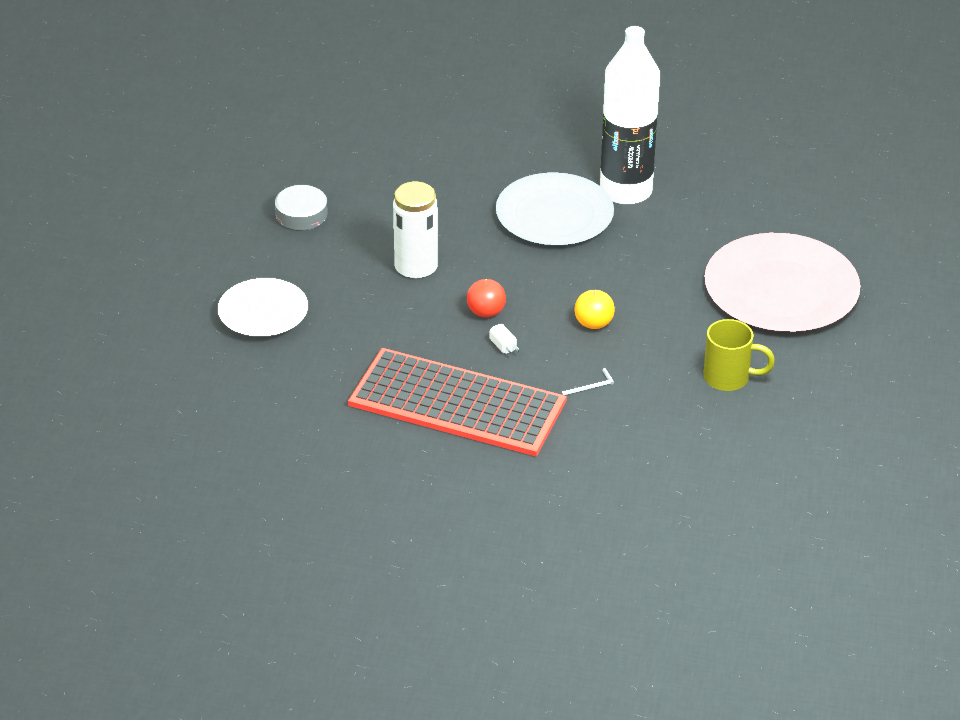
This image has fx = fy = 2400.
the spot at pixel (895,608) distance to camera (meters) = 3.30
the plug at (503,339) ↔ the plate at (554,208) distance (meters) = 0.37
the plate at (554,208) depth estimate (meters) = 3.96
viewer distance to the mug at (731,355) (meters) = 3.59
